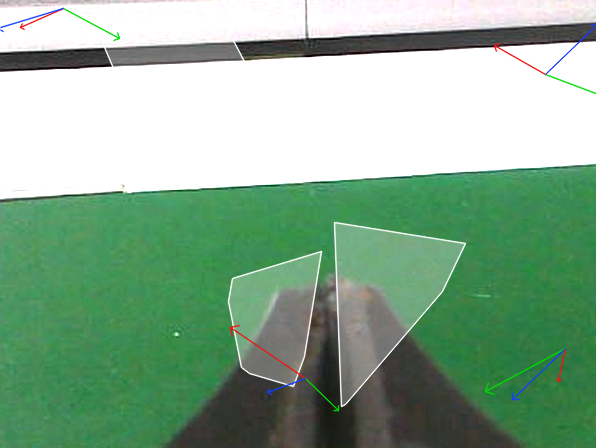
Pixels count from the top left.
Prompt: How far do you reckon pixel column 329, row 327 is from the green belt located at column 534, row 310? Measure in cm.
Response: 26.0 cm

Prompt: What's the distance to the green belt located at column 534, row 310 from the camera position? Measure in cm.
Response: 34.5 cm

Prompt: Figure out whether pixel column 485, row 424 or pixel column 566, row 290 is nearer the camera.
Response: Pixel column 485, row 424

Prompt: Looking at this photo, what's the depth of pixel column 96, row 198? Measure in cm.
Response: 38.9 cm

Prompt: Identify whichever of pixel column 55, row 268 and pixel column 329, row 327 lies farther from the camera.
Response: Pixel column 55, row 268

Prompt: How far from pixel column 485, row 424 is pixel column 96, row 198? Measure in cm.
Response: 33.3 cm

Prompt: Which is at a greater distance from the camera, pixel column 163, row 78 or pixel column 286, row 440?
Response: Pixel column 163, row 78

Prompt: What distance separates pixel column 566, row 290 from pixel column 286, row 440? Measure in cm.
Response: 29.8 cm

